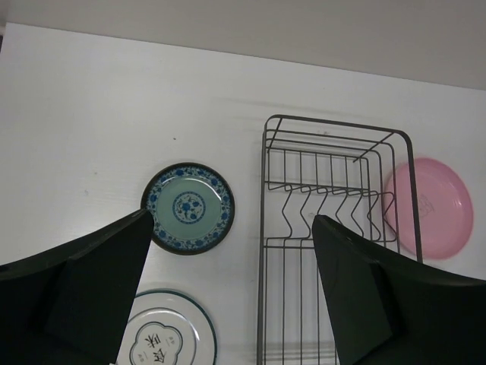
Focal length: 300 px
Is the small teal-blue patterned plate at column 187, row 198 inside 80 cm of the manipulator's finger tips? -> Yes
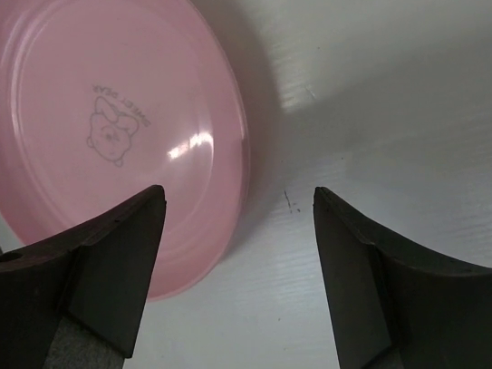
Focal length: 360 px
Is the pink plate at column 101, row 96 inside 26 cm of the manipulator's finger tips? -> Yes
